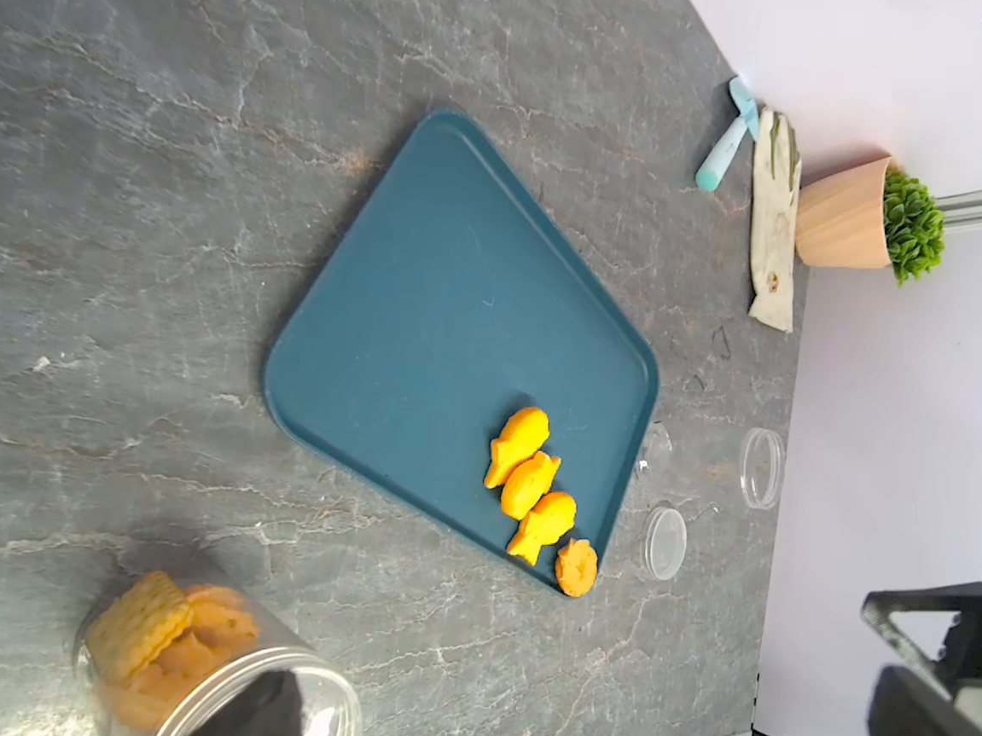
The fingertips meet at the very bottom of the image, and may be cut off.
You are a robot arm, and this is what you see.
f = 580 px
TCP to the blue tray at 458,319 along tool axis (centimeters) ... 29.0
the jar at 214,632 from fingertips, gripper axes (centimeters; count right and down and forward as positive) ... (-14.3, 10.2, 10.1)
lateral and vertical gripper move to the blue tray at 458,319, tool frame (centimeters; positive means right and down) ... (-7.3, 5.0)
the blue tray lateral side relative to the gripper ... left
